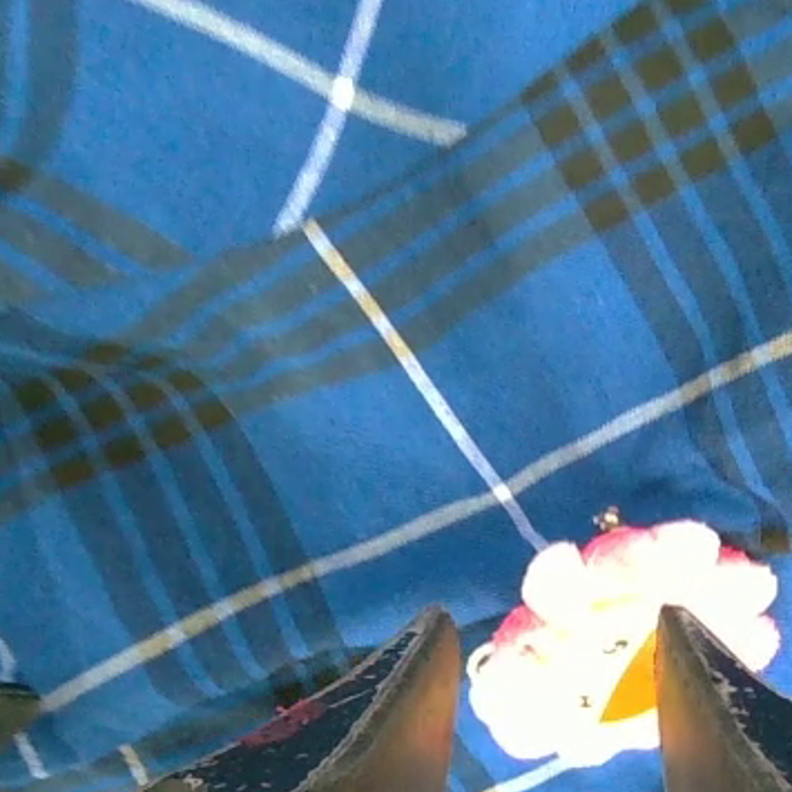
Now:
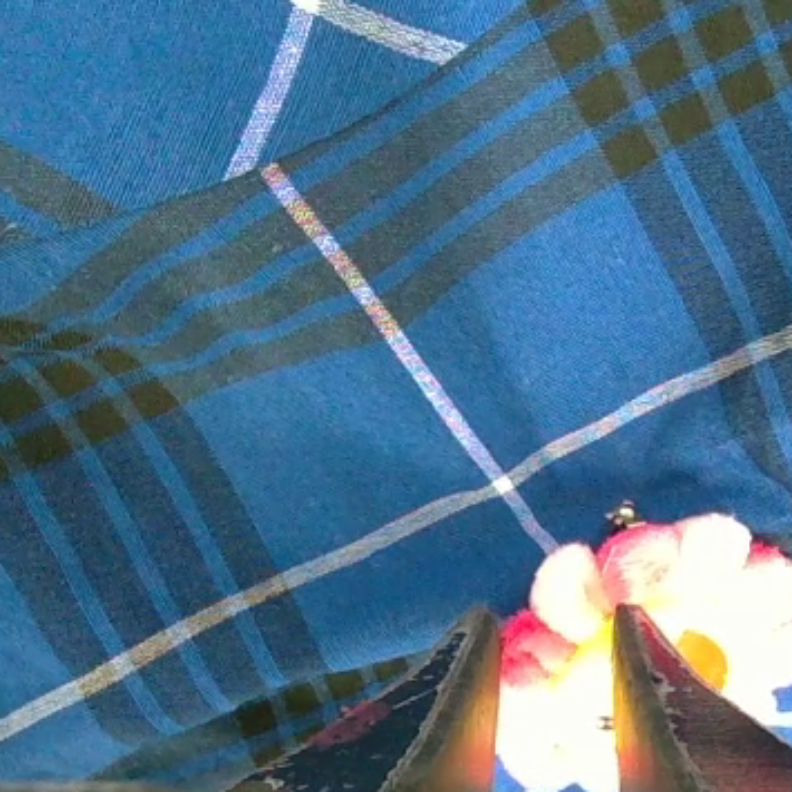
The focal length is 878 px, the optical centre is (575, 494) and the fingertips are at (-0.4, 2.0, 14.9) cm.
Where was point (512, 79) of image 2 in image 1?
[507, 155]
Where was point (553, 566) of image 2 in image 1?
[542, 562]
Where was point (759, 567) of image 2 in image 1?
[726, 567]
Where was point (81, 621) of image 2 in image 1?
[145, 596]
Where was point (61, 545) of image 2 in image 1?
[132, 533]
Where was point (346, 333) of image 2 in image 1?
[369, 360]
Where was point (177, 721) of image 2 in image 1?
[218, 685]
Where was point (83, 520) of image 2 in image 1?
[151, 513]
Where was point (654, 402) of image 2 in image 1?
[632, 422]
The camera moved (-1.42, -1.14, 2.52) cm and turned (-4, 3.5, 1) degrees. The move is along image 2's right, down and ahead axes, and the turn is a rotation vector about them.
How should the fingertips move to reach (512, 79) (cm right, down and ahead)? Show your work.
In image 1: (507, 155)
Lens distortion: small
Corrected for the turn = (507, 155) rotated by (4, -3.5, -1) degrees = (443, 82)
Disparity in x = 443 - 512 = -69 px
Pixels from centre = 443 - 575 = -132 px
Depth = (focal length * move right - pixels from centre * move ahead) / disparity = (878 * (-1.42) - (-132) * 2.52) / (-69) = (-1246.76 - (-332.64)) / (-69) = -914.12 / (-69) = 13.2 cm
Right of the camera = (x - centre x) * depth / focal length = (512 - 575) * 13.2 / 878 = -0.9 cm
Down from the camera = (y - centre y) * depth / focal length = (79 - 494) * 13.2 / 878 = -6.2 cm
Offset = (right, down, depth) - fingertips = (-0.9, -6.2, 13.2) - (-0.4, 2.0, 14.9) = (-0.5, -8.2, -1.7) cm
Between the fingers? no
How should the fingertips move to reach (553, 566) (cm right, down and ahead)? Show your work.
In image 1: (542, 562)
Lens distortion: small
Corrected for the turn = (542, 562) rotated by (4, -3.5, -1) degrees = (489, 502)
Disparity in x = 489 - 553 = -64 px
Pixels from centre = 489 - 575 = -86 px
Depth = (focal length * move right - pixels from centre * move ahead) / disparity = (878 * (-1.42) - (-86) * 2.52) / (-64) = (-1246.76 - (-216.72)) / (-64) = -1030.04 / (-64) = 16.1 cm
Right of the camera = (x - centre x) * depth / focal length = (553 - 575) * 16.1 / 878 = -0.4 cm
Down from the camera = (y - centre y) * depth / focal length = (566 - 494) * 16.1 / 878 = 1.3 cm
Offset = (right, down, depth) - fingertips = (-0.4, 1.3, 16.1) - (-0.4, 2.0, 14.9) = (0.0, -0.7, 1.2) cm
Between the fingers? maybe
